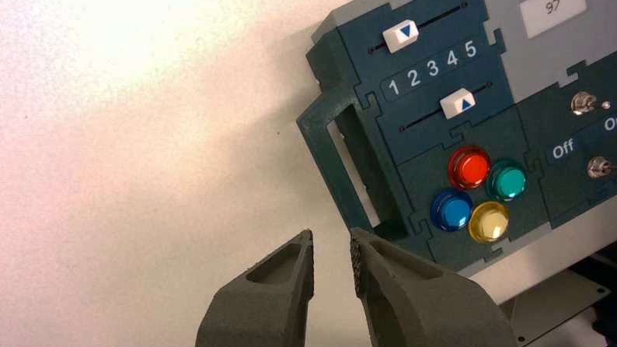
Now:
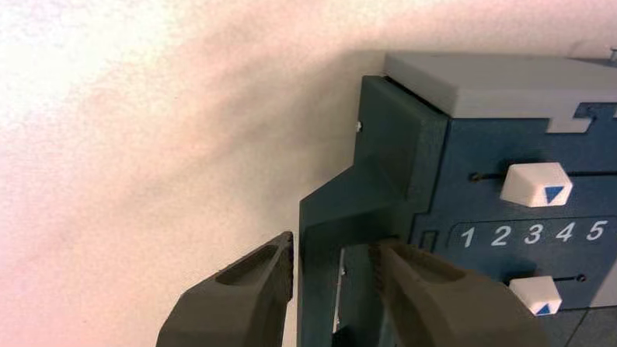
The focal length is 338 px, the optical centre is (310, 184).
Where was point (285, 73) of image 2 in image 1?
out of view
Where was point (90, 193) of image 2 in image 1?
out of view
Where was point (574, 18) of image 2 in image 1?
out of view
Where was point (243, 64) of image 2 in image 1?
out of view
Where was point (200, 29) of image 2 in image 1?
out of view
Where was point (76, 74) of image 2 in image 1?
out of view
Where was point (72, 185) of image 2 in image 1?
out of view
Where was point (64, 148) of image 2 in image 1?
out of view
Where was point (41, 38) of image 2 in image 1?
out of view
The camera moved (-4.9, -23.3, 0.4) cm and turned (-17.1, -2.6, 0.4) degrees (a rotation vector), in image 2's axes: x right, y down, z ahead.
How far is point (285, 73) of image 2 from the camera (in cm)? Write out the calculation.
Match in image 1: out of view, so can't triangulate
Depth by eye ≈ 18.2 cm
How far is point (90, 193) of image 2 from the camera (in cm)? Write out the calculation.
Match in image 1: out of view, so can't triangulate
Depth by eye ≈ 20.0 cm
